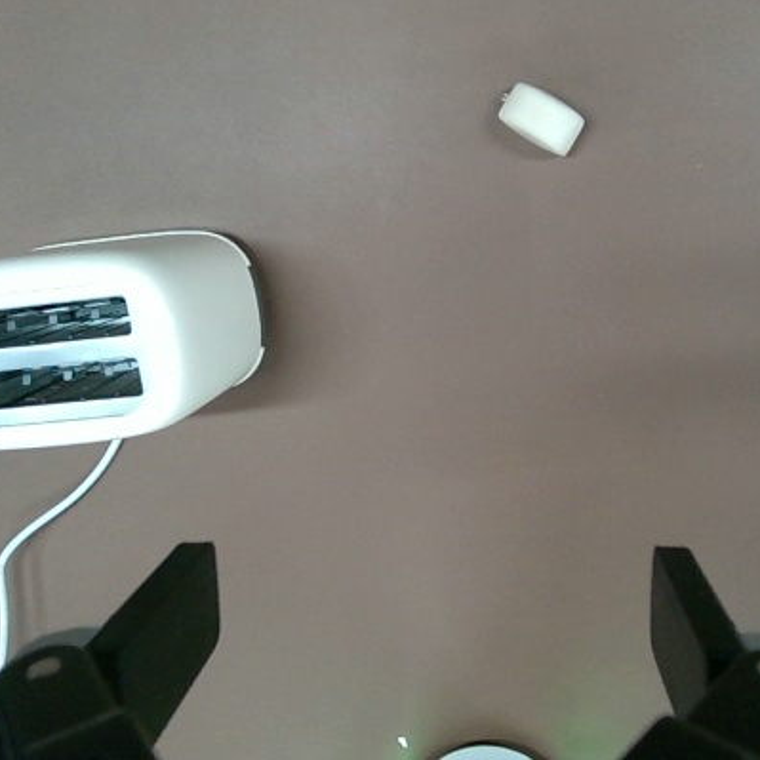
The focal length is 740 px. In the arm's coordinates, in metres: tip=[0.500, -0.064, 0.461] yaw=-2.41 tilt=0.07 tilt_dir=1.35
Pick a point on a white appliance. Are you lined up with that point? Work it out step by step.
White appliance: pixel (90, 340)
Spot straight below the gripper: (500, 313)
Error right in the image ≈ -0.270 m
Error up in the image ≈ 0.005 m (measured parallel to the ground, though from here the point appears below the landing spot)
Image right, in the arm's axes = (cos(yaw), sin(yaw)) = (cos(-2.41), sin(-2.41)) = (-0.744, -0.668)
Image up, in the arm's axes = (-sin(yaw), cos(yaw)) = (0.668, -0.744)
Move = error right × image right + error up × image up = -0.270 × (-0.744, -0.668) + 0.005 × (0.668, -0.744) = (0.204, 0.177) m
Goal = tip + move = (0.500, -0.064) + (0.204, 0.177) = (0.704, 0.113) m
Distance to move = √(0.204² + 0.177²) = 0.270 m
Lined up (within 0.02 m)? 0.270 ≥ 0.02, so no
